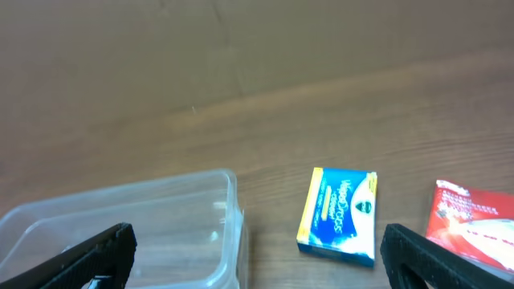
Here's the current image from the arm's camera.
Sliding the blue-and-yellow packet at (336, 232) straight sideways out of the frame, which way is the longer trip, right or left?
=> left
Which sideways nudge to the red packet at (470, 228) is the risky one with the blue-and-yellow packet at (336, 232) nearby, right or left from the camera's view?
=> left
